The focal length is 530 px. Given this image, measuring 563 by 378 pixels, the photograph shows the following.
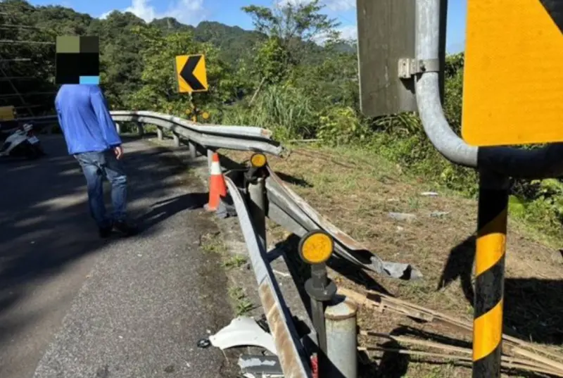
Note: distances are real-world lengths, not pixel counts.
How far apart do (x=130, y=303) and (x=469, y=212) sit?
5096 mm

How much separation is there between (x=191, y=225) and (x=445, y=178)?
5656 millimetres

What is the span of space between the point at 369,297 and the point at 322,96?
12.2m

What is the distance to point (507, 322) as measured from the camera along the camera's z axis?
4.54m

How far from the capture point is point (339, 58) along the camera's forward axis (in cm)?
2145

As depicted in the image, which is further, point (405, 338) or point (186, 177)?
point (186, 177)

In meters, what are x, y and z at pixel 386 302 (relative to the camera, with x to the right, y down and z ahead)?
(0.74, 0.80, 3.74)

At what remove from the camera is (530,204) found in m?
8.77

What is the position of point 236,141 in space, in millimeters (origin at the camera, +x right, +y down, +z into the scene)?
(-595, -637, 7039)

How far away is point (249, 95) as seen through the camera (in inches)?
797

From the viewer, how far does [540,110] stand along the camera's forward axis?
128cm

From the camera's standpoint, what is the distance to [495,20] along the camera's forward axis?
4.15 ft

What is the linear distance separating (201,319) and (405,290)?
6.02 feet

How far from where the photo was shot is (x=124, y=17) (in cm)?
7456

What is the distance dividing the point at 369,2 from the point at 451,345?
8.66 ft

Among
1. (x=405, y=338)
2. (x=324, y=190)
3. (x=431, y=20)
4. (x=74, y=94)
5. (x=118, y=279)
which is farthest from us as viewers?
(x=324, y=190)

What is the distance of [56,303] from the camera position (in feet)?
13.8

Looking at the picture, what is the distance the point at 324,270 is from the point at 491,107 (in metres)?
1.01

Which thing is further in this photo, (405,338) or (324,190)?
(324,190)

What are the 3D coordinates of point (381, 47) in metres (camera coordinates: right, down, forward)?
(0.37, -0.53, 1.97)

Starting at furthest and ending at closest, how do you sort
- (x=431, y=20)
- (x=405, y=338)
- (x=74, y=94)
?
(x=74, y=94) → (x=405, y=338) → (x=431, y=20)

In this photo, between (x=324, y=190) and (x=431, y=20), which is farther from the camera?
(x=324, y=190)

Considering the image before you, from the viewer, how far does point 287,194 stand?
4.12 meters
